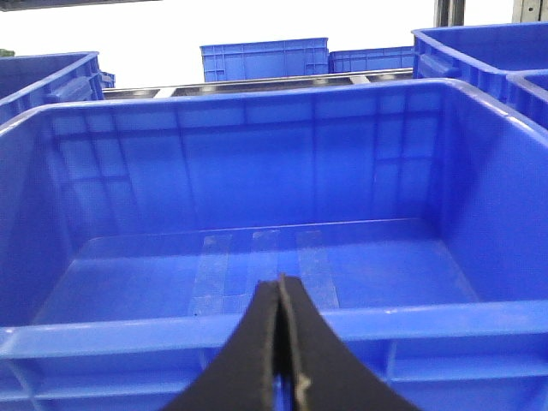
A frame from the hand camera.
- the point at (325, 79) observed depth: 109.0 cm
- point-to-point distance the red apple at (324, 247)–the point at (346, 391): not in the image
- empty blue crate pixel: (128, 333)
